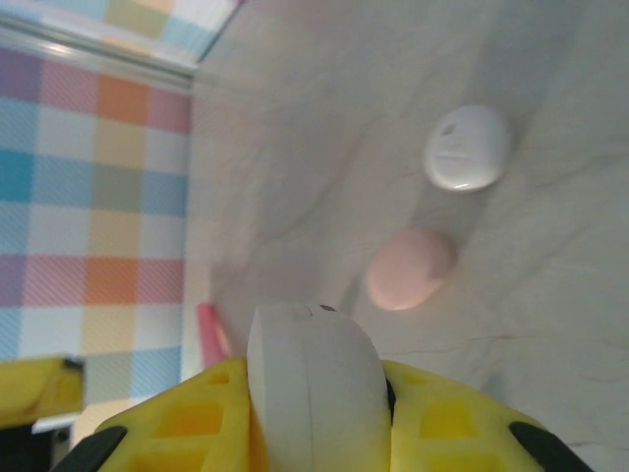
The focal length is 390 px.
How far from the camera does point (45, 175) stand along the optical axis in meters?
0.668

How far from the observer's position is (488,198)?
0.723ft

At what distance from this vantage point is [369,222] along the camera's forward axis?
30.5 centimetres

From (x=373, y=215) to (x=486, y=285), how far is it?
106 millimetres

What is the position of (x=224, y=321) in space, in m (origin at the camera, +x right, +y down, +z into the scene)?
(-0.121, 0.118, 0.546)

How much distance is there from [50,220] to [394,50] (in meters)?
0.649

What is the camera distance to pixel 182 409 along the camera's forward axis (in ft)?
0.223

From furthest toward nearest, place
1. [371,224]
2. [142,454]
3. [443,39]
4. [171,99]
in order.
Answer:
[171,99] > [371,224] > [443,39] > [142,454]

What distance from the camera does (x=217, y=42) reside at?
0.653 meters

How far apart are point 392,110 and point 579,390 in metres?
0.211

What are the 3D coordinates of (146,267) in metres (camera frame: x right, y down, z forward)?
(-0.317, 0.059, 0.748)

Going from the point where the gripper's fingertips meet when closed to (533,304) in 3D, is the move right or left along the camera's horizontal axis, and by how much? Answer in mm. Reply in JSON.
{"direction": "right", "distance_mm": 113}

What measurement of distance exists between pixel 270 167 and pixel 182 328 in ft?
1.383

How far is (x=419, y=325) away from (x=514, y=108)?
0.470 feet

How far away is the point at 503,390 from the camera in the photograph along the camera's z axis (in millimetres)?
206

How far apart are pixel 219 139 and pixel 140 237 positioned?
0.278 meters

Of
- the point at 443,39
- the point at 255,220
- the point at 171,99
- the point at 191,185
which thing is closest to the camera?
the point at 443,39

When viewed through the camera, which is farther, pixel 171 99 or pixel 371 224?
pixel 171 99

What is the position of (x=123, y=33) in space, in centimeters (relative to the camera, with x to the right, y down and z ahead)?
(-33.4, -36.4, 68.5)

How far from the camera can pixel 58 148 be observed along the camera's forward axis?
26.88 inches

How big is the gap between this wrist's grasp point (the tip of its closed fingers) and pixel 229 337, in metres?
0.460

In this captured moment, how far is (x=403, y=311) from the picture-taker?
269 millimetres

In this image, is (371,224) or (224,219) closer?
(371,224)

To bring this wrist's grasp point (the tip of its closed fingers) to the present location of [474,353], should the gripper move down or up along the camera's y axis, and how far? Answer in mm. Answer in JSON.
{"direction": "down", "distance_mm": 32}

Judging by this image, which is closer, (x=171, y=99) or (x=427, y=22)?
(x=427, y=22)

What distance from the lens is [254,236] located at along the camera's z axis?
481mm

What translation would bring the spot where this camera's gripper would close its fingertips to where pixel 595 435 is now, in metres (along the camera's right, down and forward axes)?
(0.125, 0.053, 0.078)
